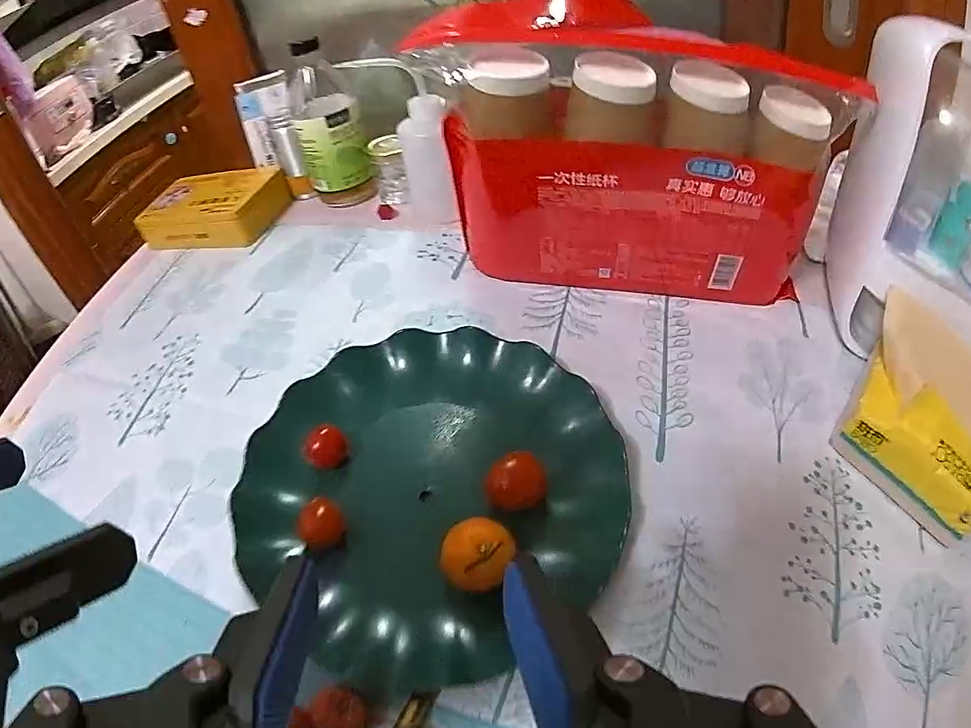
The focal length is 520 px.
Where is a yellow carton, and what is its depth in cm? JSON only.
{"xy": [230, 207], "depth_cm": 50.4}
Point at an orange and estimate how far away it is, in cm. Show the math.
Pixel: (476, 548)
Edge pixels: (458, 587), (493, 520)
Apparent size = √((493 − 458)² + (587 − 520)²) = 76 px
Actual size ≈ 3.9 cm
Distance = focal length × actual size ÷ apparent size = 520 × 3.9 ÷ 76 = 26.7 cm
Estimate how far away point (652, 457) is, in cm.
31.0
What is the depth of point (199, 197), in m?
0.540
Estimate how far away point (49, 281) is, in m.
1.201
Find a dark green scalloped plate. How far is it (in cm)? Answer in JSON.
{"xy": [429, 406], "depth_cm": 35.7}
